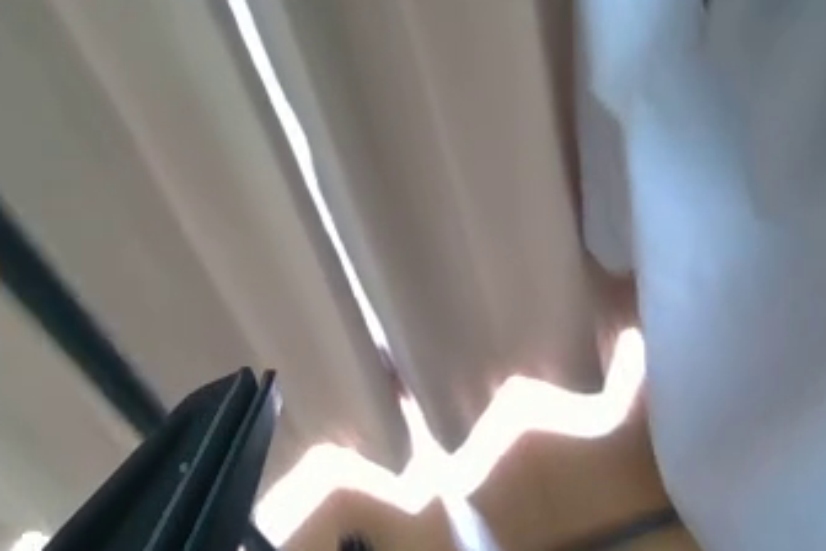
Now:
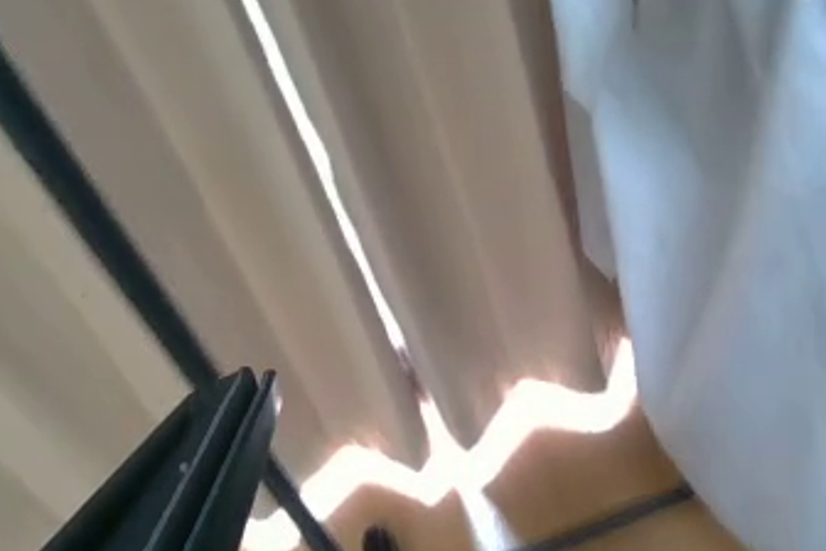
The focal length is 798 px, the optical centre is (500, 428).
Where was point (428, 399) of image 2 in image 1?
[410, 397]
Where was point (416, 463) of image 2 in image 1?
[396, 466]
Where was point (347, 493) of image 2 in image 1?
[321, 497]
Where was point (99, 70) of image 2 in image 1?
[28, 32]
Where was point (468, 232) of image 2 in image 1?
[462, 223]
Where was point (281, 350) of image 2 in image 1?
[250, 348]
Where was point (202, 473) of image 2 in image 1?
on the gripper
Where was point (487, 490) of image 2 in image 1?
[473, 498]
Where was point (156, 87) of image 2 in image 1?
[99, 53]
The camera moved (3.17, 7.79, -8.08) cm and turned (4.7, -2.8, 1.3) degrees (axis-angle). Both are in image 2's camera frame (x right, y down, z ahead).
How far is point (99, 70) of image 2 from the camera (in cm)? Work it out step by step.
In image 1: (28, 32)
Lens distortion: small
Corrected for the turn = (28, 32) rotated by (-4.7, 2.8, -1.3) degrees = (87, 129)
Disparity in y = 129 - 70 = 59 px
Pixels from centre = 129 - 428 = -299 px
Depth = (focal length * move down - pixels from centre * move ahead) / disparity = (798 * 7.79 - (-299) * (-8.08)) / 59 = (6216.42 - 2415.92) / 59 = 3800.5 / 59 = 64.4 cm
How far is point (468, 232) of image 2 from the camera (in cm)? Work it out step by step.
In image 1: (462, 223)
Lens distortion: small
Corrected for the turn = (462, 223) rotated by (-4.7, 2.8, -1.3) degrees = (498, 292)
Disparity in y = 292 - 232 = 60 px
Pixels from centre = 292 - 428 = -136 px
Depth = (focal length * move down - pixels from centre * move ahead) / disparity = (798 * 7.79 - (-136) * (-8.08)) / 60 = (6216.42 - 1098.88) / 60 = 5117.54 / 60 = 85.3 cm
